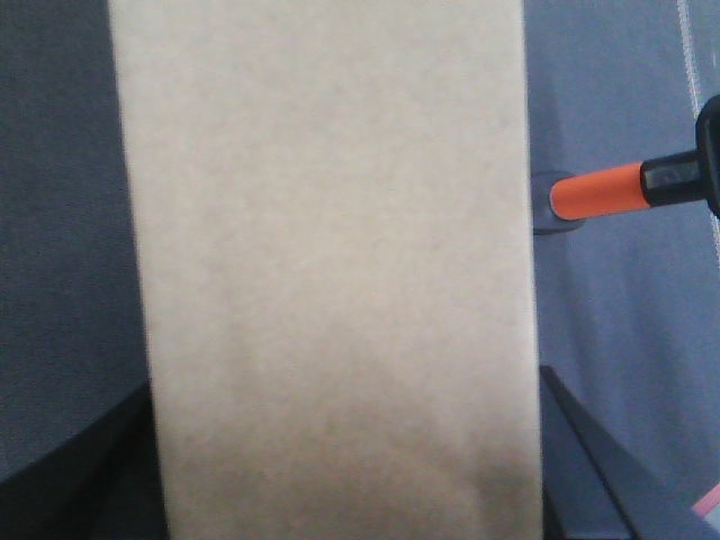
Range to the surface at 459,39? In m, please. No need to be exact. roughly 0.07 m
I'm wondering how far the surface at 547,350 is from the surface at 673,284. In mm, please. roughly 228 mm
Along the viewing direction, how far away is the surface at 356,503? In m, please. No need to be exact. roughly 0.07 m
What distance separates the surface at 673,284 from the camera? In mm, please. roughly 585 mm
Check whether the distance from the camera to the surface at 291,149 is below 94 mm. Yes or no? yes
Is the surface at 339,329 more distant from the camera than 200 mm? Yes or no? no
